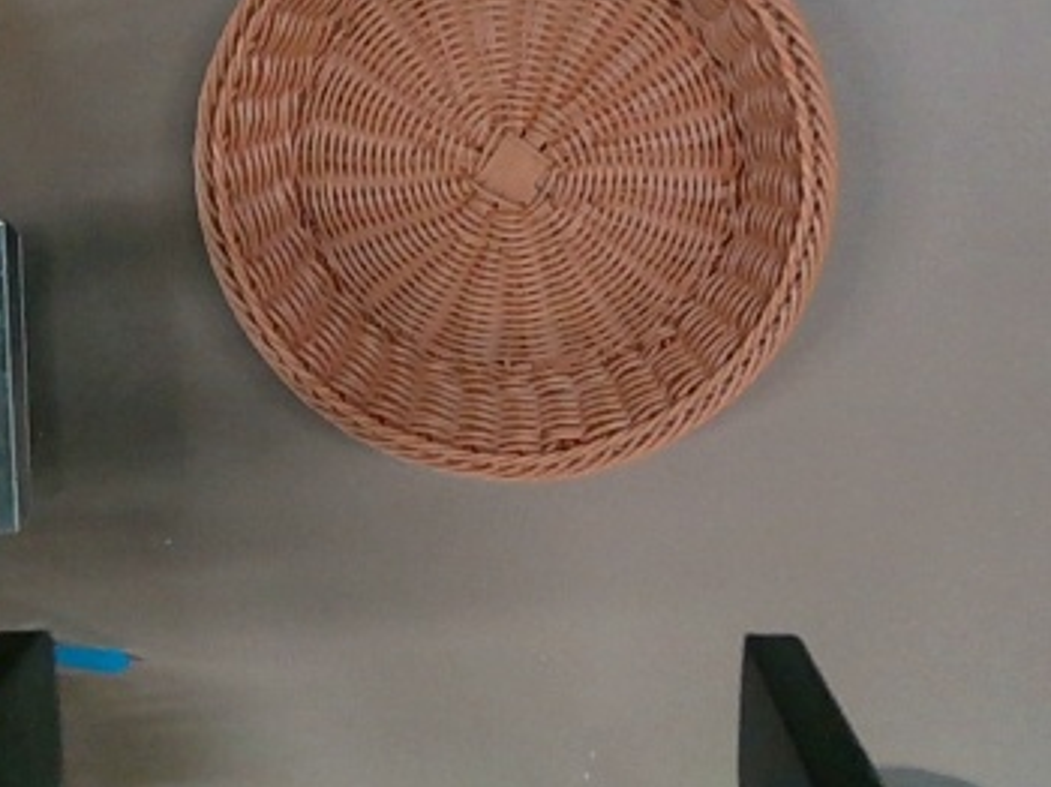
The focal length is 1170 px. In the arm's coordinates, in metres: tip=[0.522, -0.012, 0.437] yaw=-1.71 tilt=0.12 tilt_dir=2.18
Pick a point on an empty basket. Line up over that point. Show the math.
Empty basket: pixel (517, 163)
Where the gripper would land: (542, 174)
Offset right in the image ≈ -0.011 m
Offset up in the image ≈ 0.006 m
Image right, in the arm's axes = (cos(yaw), sin(yaw)) = (cos(-1.71), sin(-1.71)) = (-0.139, -0.990)
Image up, in the arm's axes = (-sin(yaw), cos(yaw)) = (0.990, -0.139)
Move = offset right * image right + offset up * image up = -0.011 * (-0.139, -0.990) + 0.006 * (0.990, -0.139) = (0.007, 0.010) m
New position = tip + move = (0.522, -0.012) + (0.007, 0.010) = (0.529, -0.002) m
Length of the move = sqrt(0.007^2 + 0.010^2) = 0.012 m
Lined up already (within 0.02 m)? 0.012 < 0.02, so yes
